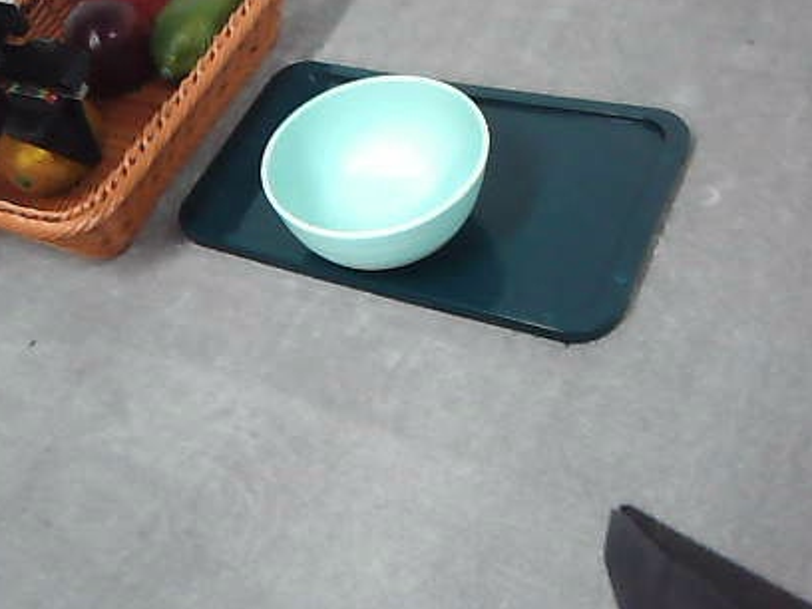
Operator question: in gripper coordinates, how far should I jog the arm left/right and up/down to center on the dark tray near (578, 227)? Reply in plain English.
Go 16.1 cm right and 5.5 cm down.
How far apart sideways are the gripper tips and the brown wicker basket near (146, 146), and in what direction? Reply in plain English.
Estimate: 7.5 cm left.
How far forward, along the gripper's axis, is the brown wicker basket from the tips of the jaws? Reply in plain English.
41.4 cm forward.
